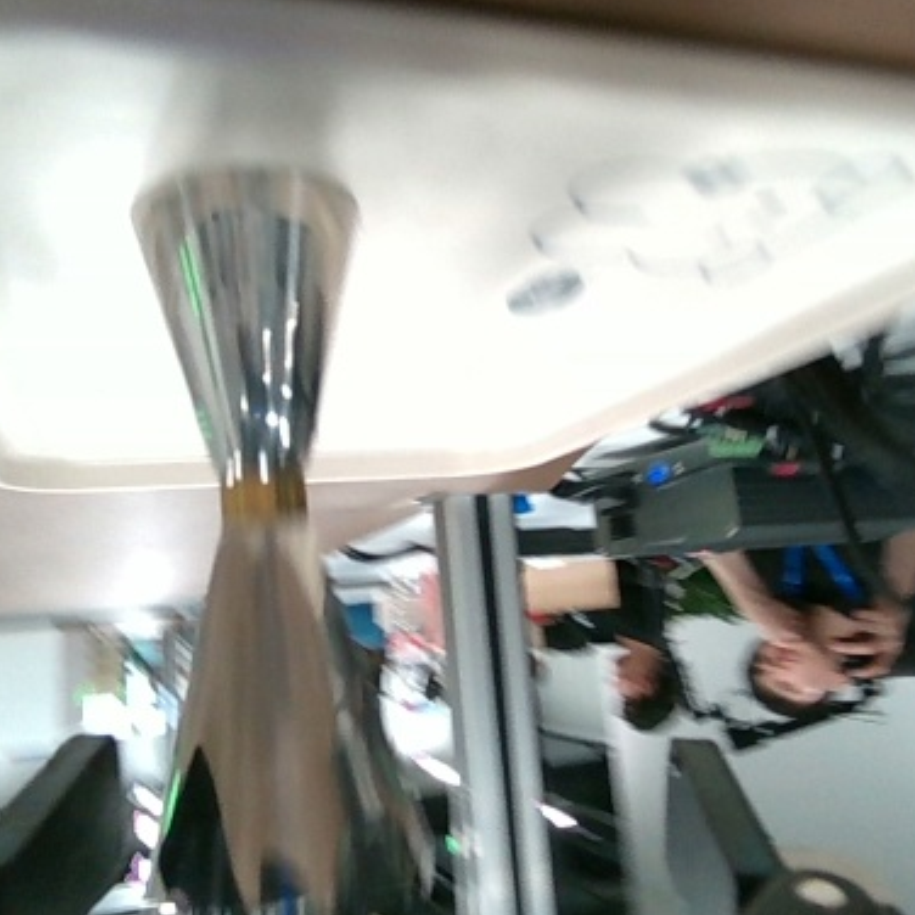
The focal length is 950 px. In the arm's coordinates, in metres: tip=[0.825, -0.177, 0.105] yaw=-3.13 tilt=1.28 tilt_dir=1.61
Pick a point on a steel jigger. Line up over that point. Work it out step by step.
Steel jigger: pixel (254, 405)
Going straight down, the gripper lands at: (344, 301)
Error right in the picture ~ -0.016 m
Error up in the picture ~ 0.016 m (measured in the arm's xy plane; from this camera angle, the point appears below the landing spot)
Picture right, in the arm's axes = (cos(yaw), sin(yaw)) = (cos(-3.13), sin(-3.13)) = (-1.000, -0.012)
Picture up, in the arm's axes = (-sin(yaw), cos(yaw)) = (0.012, -1.000)
Move = error right * picture right + error up * picture up = -0.016 * (-1.000, -0.012) + 0.016 * (0.012, -1.000) = (0.016, -0.016) m
Goal = tip + move = (0.825, -0.177) + (0.016, -0.016) = (0.841, -0.193) m
Length of the move = sqrt(0.016**2 + (-0.016)**2) = 0.023 m
Lined up to begin with (within 0.02 m)? 0.023 >= 0.02, so no
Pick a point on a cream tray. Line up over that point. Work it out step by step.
Cream tray: pixel (689, 115)
Going straight down, the gripper lands at: (344, 301)
Error right in the picture ~ 0.060 m
Error up in the picture ~ 0.037 m
Picture right, in the arm's axes = (cos(yaw), sin(yaw)) = (cos(-3.13), sin(-3.13)) = (-1.000, -0.012)
Picture up, in the arm's axes = (-sin(yaw), cos(yaw)) = (0.012, -1.000)
Move = error right * picture right + error up * picture up = 0.060 * (-1.000, -0.012) + 0.037 * (0.012, -1.000) = (-0.060, -0.038) m
Goal = tip + move = (0.825, -0.177) + (-0.060, -0.038) = (0.765, -0.215) m
Length of the move = sqrt((-0.060)**2 + (-0.038)**2) = 0.071 m
Lined up to begin with (within 0.02 m)? 0.071 >= 0.02, so no
